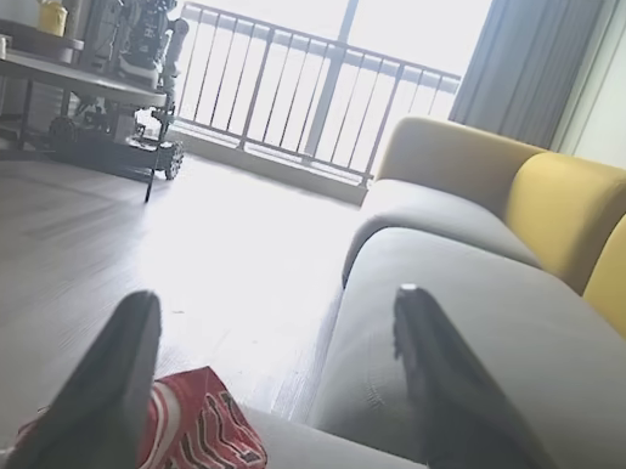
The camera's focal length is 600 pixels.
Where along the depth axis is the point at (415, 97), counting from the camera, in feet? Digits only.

11.0

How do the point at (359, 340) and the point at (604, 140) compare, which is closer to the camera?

point at (359, 340)

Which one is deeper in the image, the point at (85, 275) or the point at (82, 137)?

point at (82, 137)

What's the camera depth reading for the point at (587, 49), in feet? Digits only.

10.1

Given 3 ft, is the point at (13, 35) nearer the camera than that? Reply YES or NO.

NO.

